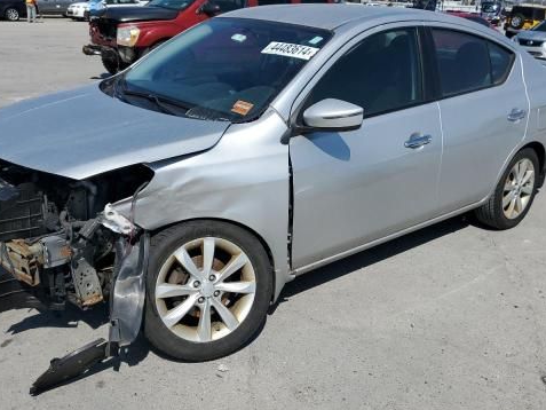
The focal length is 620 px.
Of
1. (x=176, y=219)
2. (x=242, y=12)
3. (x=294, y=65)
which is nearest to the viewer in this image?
(x=176, y=219)

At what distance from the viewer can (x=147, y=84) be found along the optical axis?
12.6 feet

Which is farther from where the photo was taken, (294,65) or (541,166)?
(541,166)

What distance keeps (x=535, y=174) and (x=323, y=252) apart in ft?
8.08

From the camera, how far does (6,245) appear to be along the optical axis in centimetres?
291

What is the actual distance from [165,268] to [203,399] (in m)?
0.63

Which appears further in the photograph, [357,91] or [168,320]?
[357,91]

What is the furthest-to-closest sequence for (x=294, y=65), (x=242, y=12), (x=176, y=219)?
(x=242, y=12), (x=294, y=65), (x=176, y=219)

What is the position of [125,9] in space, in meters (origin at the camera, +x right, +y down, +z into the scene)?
(-2.55, -3.38, 10.56)

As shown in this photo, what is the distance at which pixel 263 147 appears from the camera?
307cm

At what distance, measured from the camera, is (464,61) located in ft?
14.0

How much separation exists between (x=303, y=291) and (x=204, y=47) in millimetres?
1723

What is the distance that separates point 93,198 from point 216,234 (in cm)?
61

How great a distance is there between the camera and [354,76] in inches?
139

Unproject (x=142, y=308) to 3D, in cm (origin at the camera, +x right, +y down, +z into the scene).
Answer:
(-59, 47, 283)

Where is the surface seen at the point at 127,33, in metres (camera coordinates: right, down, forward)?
(-2.36, -2.78, 9.92)

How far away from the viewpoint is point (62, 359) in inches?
111

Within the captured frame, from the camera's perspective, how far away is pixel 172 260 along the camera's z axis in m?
2.90

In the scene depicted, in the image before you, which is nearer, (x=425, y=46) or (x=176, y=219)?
(x=176, y=219)

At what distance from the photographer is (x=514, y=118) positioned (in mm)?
4488

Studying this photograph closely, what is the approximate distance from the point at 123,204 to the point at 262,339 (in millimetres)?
1125

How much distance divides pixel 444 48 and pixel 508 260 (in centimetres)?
163

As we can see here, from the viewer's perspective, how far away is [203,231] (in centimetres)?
292
